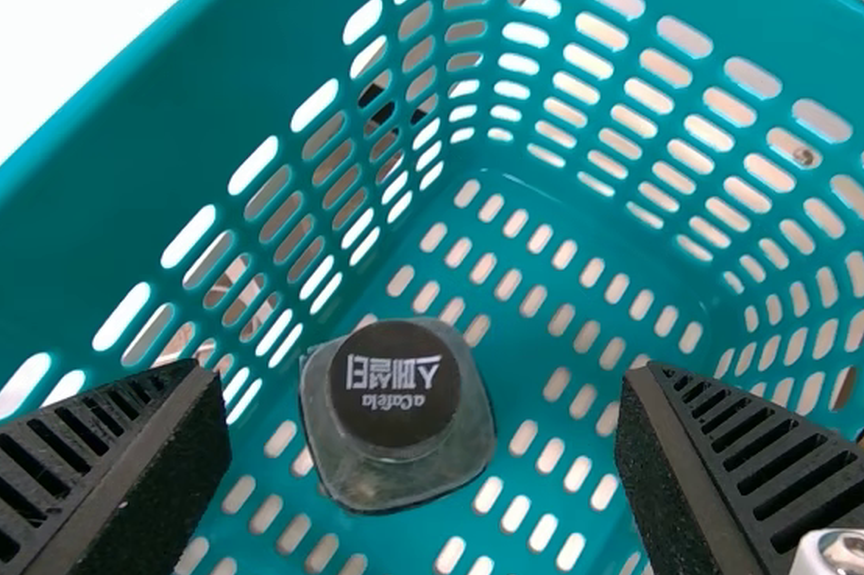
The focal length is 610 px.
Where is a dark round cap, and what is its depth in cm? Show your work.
Pixel: (395, 373)
Edge pixels: (329, 384), (459, 384)
Size in the image = 459 - 329 = 130 px
Physical size ≈ 3.7 cm
Distance = focal length * physical size / size in the image = 610 * 3.7 / 130 = 17.4 cm
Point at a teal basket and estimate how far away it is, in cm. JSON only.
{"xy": [607, 165], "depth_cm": 34.8}
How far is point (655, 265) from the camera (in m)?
0.382
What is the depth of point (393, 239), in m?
0.359
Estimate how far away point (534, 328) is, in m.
0.364
